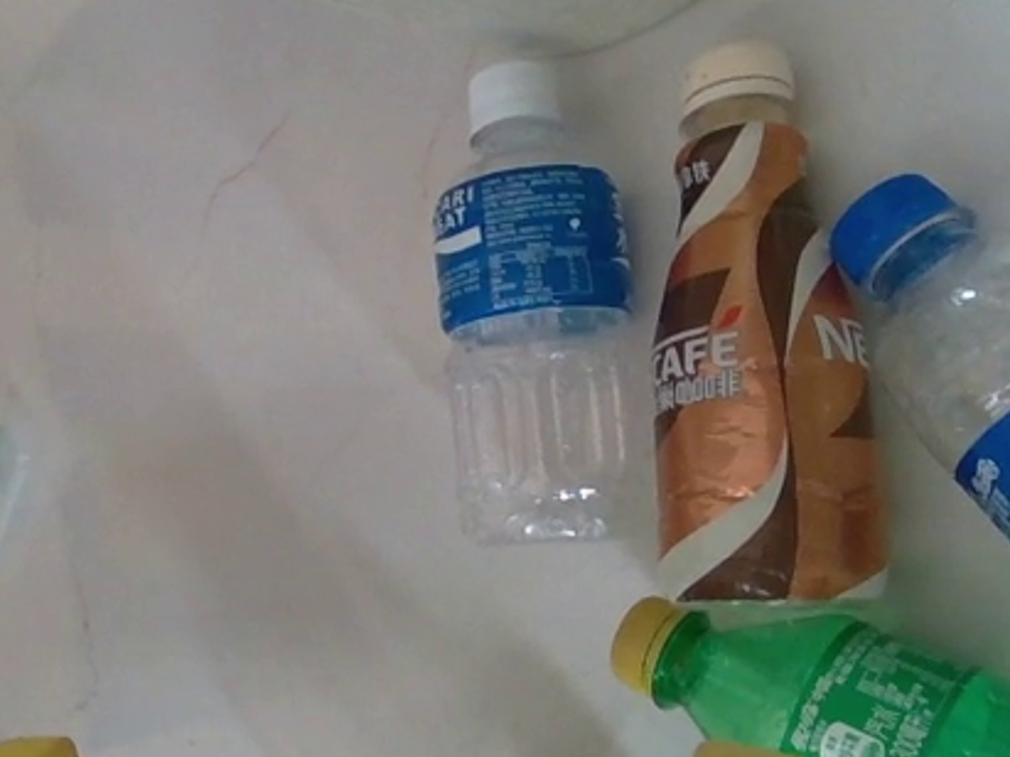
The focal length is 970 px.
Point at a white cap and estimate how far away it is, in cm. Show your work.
Location: (738, 70)
Endpoints: (684, 83), (790, 66)
Size in pixels = √((790 - 684)² + (83 - 66)²) = 107 px
Real size ≈ 3.0 cm
Distance from the camera = focal length × real size / size in pixels = 970 × 3.0 / 107 = 27.2 cm
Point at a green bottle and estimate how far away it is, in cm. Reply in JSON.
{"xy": [831, 691], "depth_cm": 24.0}
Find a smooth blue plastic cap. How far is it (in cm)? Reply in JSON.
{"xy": [903, 205], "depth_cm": 24.5}
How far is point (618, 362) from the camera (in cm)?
31.3
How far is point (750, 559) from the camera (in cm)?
24.7
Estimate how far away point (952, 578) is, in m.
0.266
